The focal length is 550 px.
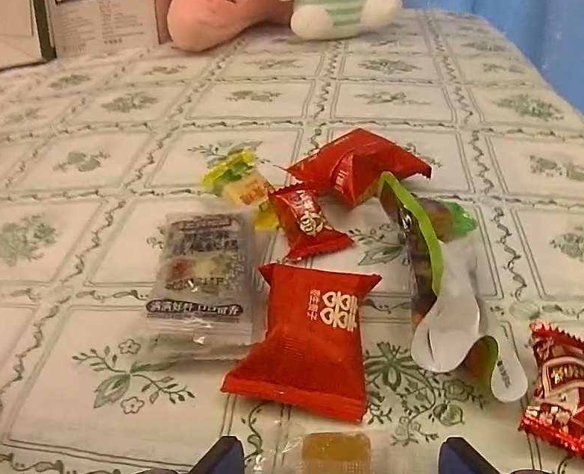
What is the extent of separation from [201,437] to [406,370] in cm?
7.6

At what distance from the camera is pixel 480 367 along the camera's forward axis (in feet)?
0.546

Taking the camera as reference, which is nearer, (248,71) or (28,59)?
(248,71)

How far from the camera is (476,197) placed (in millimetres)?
287

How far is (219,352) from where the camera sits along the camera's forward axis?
0.632ft

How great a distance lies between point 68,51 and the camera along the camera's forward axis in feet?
1.962

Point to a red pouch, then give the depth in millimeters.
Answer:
(309, 340), 183 millimeters

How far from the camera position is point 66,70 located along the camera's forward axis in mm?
545

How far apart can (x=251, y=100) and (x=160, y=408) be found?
0.889ft

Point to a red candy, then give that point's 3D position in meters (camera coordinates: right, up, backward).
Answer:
(569,388), at (0.089, -0.047, -0.159)

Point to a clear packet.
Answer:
(200, 277)

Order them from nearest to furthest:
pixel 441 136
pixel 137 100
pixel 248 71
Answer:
pixel 441 136 → pixel 137 100 → pixel 248 71

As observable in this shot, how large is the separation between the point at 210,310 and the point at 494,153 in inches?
8.56

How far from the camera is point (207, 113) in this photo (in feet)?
1.278

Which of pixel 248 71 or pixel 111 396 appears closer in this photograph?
pixel 111 396

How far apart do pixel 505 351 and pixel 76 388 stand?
0.158 m

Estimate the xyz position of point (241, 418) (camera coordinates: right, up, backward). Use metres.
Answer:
(-0.017, -0.060, -0.179)

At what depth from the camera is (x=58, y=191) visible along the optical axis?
0.322 metres

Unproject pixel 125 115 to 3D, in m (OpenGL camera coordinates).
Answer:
(-0.125, 0.093, -0.401)

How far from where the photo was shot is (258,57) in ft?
1.641

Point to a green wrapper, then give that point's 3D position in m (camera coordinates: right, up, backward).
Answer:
[420,241], at (0.049, -0.001, -0.209)
